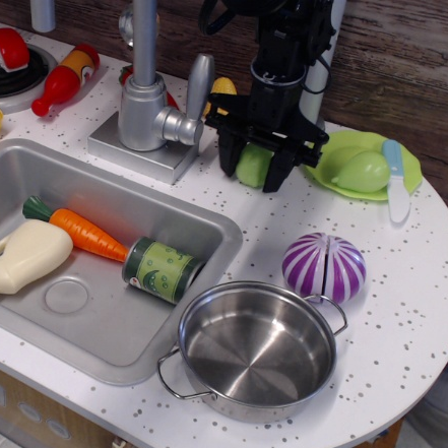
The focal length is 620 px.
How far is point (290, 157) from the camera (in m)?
0.490
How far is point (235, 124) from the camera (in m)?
0.507
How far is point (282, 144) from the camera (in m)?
0.499
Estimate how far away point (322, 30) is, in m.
0.429
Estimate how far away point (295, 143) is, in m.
0.490
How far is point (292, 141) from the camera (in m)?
0.491
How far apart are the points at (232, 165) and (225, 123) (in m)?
0.046
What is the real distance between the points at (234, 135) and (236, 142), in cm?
1.5
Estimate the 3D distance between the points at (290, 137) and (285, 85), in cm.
5.7
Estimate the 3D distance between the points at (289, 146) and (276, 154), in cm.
1.1
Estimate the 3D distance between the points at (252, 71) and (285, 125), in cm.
5.5
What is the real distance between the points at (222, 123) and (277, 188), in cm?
7.2
